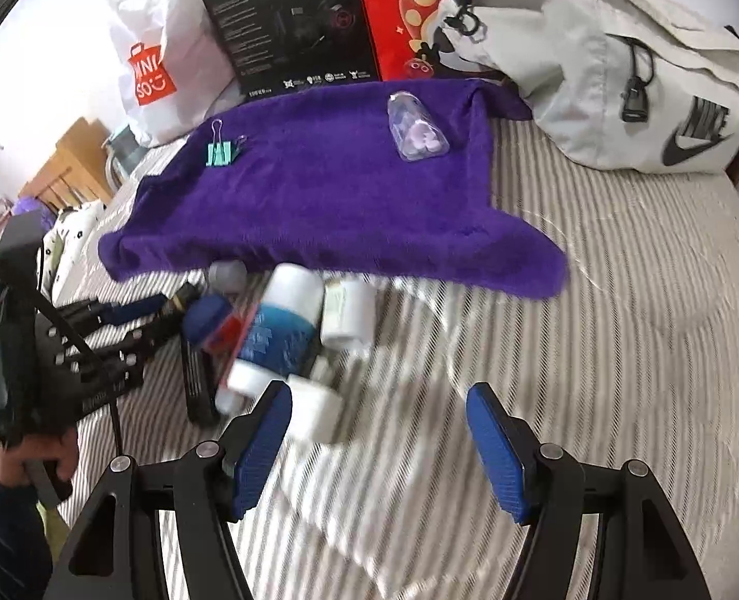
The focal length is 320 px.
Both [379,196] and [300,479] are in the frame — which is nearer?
[300,479]

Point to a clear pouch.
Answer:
(418,127)

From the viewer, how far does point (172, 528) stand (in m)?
0.142

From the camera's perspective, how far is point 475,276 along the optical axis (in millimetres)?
169

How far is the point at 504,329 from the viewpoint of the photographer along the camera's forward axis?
6.55 inches

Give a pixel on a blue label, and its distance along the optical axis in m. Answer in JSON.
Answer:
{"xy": [280, 335], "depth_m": 0.160}

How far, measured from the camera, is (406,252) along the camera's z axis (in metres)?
0.164

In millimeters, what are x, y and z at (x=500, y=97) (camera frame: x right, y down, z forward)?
(119, -188, 234)

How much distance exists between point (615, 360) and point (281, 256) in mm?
213

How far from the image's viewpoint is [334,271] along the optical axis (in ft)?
0.669

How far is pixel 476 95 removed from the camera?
226mm

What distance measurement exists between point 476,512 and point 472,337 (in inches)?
3.70

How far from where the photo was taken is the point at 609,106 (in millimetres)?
149

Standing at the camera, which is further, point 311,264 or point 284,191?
point 284,191

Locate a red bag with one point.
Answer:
[404,8]

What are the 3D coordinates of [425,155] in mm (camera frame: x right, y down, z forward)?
(44, -115, 233)

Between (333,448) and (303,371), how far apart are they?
1.74 inches

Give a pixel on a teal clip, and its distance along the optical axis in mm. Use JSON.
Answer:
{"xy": [219, 154], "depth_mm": 303}

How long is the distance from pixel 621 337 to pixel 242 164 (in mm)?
362

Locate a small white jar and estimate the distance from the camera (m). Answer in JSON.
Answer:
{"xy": [347, 314], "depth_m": 0.162}

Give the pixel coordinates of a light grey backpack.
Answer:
[606, 71]

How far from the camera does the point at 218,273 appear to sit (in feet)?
0.673

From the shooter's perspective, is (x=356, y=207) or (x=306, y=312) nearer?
(x=306, y=312)
